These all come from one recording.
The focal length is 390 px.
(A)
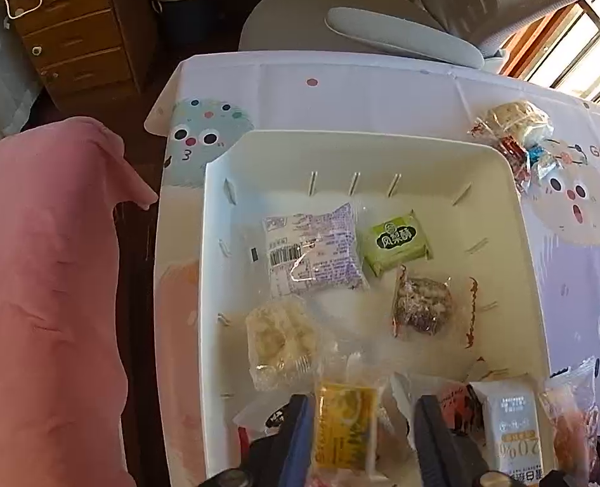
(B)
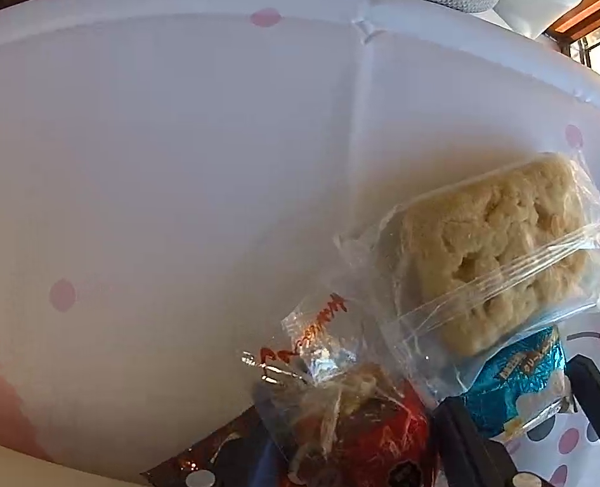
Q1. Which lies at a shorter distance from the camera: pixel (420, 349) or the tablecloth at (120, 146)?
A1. pixel (420, 349)

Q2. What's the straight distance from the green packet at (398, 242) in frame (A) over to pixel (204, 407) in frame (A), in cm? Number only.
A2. 21.3

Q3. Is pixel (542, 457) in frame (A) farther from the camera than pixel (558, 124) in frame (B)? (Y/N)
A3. Y

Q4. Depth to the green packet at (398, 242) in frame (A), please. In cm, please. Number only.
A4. 33.7

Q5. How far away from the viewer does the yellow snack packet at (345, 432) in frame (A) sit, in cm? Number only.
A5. 12.1

